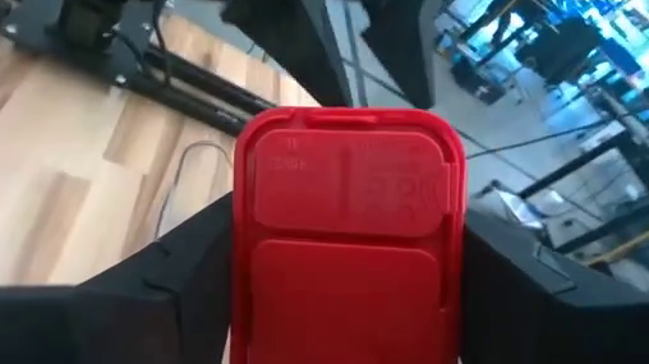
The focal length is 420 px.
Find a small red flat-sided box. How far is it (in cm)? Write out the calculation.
Position in the image: (348, 239)
Edges: (234, 234), (463, 239)
Apparent size = √((463 − 234)² + (239 − 234)²) = 229 px
Real size ≈ 4.7 cm
Depth = focal length × real size / apparent size = 420 × 4.7 / 229 = 8.6 cm
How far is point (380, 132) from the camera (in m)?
0.083
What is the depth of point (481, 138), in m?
3.543
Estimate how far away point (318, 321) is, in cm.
8.5
